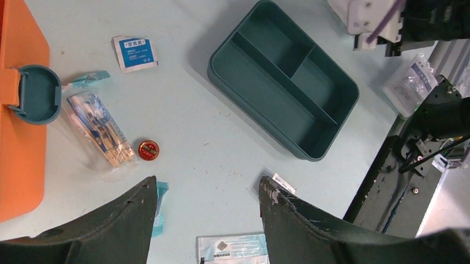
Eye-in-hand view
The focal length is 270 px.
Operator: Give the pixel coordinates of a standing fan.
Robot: No standing fan in view, so I can't say.
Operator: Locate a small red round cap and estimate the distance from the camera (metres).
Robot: [149, 149], 0.335 meters
